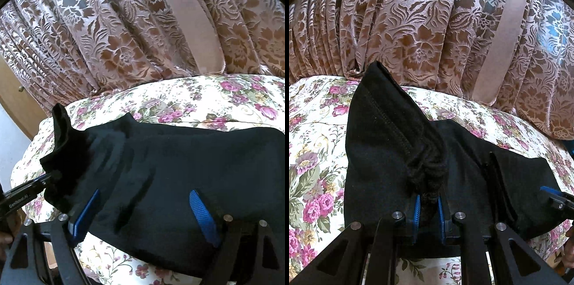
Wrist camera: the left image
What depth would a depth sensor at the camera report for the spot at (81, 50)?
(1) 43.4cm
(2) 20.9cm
1
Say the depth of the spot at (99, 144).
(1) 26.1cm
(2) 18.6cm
1
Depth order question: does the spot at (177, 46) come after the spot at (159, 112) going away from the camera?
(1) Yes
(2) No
1
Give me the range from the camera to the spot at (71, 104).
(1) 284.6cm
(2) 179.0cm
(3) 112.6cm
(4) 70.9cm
4
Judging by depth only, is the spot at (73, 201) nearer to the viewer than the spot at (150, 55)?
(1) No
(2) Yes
2
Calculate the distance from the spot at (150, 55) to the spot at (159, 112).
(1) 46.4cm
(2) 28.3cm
2
